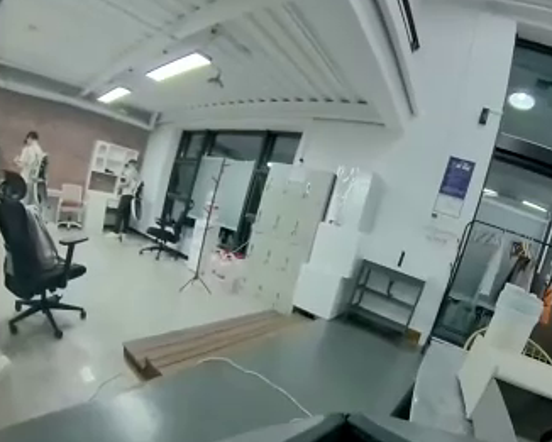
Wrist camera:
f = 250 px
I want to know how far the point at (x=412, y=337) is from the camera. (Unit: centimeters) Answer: Roughly 234.7cm from the viewpoint.
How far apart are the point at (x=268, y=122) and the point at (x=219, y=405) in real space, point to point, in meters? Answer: The distance is about 3.953m.
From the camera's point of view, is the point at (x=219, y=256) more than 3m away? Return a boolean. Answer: true
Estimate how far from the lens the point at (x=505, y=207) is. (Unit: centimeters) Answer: The camera is 222.2cm from the point at (x=505, y=207).
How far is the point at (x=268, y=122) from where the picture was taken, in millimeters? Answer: It's 4168mm away.
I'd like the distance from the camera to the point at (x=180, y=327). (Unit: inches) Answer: The point at (x=180, y=327) sits about 89.4in away.
